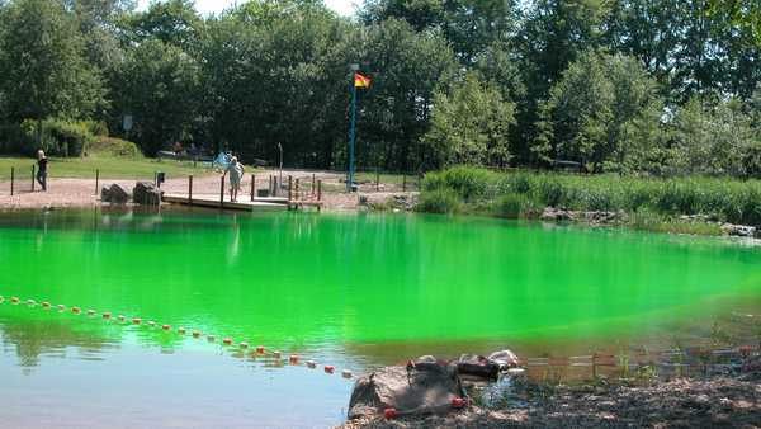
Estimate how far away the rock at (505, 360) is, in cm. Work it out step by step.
Edge pixels: (489, 360), (516, 355)
True span: about 34.3 cm
Span in pixels = sqrt((516 - 489)^2 + (360 - 355)^2) = 27 px
Focal length: about 1000 px
Distance = focal length * true span / span in pixels = 1000 * 34.3 / 27 = 1270.4 cm
